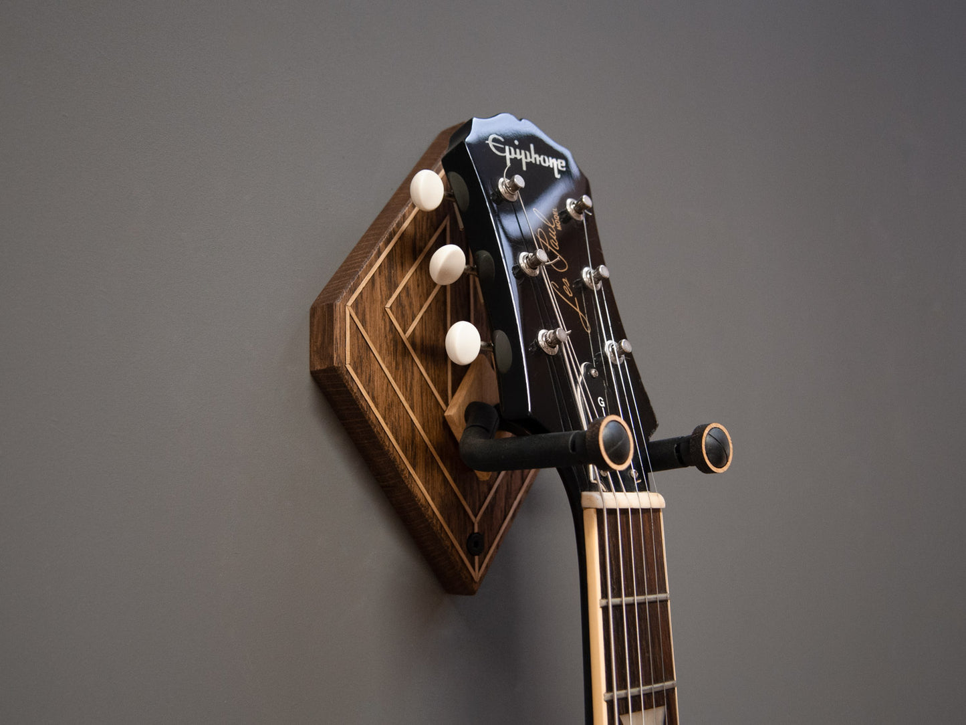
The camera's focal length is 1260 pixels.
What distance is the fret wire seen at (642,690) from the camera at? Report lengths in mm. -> The camera is 477 millimeters from the fret wire seen at (642,690).
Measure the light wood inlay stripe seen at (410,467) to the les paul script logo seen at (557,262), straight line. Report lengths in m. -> Close to 0.103 meters.
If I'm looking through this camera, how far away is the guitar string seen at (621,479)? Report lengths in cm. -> Close to 49.8 centimeters.
